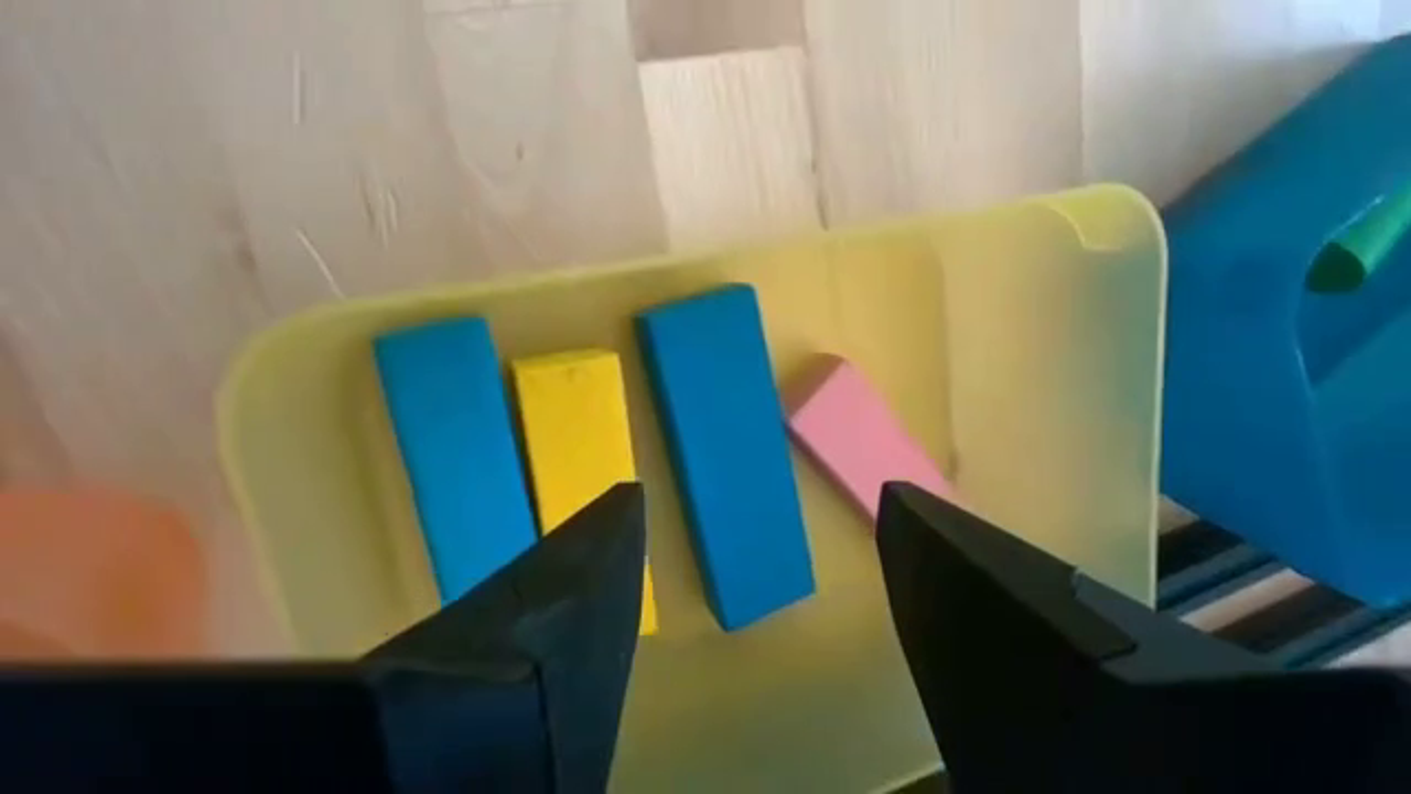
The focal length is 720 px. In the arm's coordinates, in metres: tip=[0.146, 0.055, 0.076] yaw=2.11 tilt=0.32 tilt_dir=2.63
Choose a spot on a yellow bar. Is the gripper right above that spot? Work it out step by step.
Yellow bar: at (578, 442)
Going straight down, the gripper lands at: (658, 410)
Gap right in the image ≈ -0.021 m
Gap up in the image ≈ -0.006 m
Image right, in the arm's axes = (cos(yaw), sin(yaw)) = (cos(2.11), sin(2.11)) = (-0.513, 0.858)
Image up, in the arm's axes = (-sin(yaw), cos(yaw)) = (-0.858, -0.513)
Move = gap right × image right + gap up × image up = -0.021 × (-0.513, 0.858) + (-0.006) × (-0.858, -0.513) = (0.016, -0.015) m
New position = tip + move = (0.146, 0.055) + (0.016, -0.015) = (0.162, 0.040) m
Distance to move = √(0.016² + (-0.015)²) = 0.022 m
Lined up (within 0.02 m)? 0.022 ≥ 0.02, so no
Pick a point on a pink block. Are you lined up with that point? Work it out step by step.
Pink block: at (858, 442)
Going straight down, the gripper lands at: (658, 410)
Gap right in the image ≈ 0.059 m
Gap up in the image ≈ -0.014 m
Image right, in the arm's axes = (cos(yaw), sin(yaw)) = (cos(2.11), sin(2.11)) = (-0.513, 0.858)
Image up, in the arm's axes = (-sin(yaw), cos(yaw)) = (-0.858, -0.513)
Move = gap right × image right + gap up × image up = 0.059 × (-0.513, 0.858) + (-0.014) × (-0.858, -0.513) = (-0.018, 0.058) m
New position = tip + move = (0.146, 0.055) + (-0.018, 0.058) = (0.128, 0.113) m
Distance to move = √((-0.018)² + 0.058²) = 0.061 m
Lined up (within 0.02 m)? 0.061 ≥ 0.02, so no
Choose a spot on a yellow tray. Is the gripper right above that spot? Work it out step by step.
Yellow tray: at (1037, 287)
Going straight down, the gripper lands at: (658, 410)
Gap right in the image ≈ 0.128 m
Gap up in the image ≈ 0.027 m
Image right, in the arm's axes = (cos(yaw), sin(yaw)) = (cos(2.11), sin(2.11)) = (-0.513, 0.858)
Image up, in the arm's axes = (-sin(yaw), cos(yaw)) = (-0.858, -0.513)
Move = gap right × image right + gap up × image up = 0.128 × (-0.513, 0.858) + 0.027 × (-0.858, -0.513) = (-0.089, 0.096) m
New position = tip + move = (0.146, 0.055) + (-0.089, 0.096) = (0.057, 0.151) m
Distance to move = √((-0.089)² + 0.096²) = 0.131 m
Lined up (within 0.02 m)? 0.131 ≥ 0.02, so no
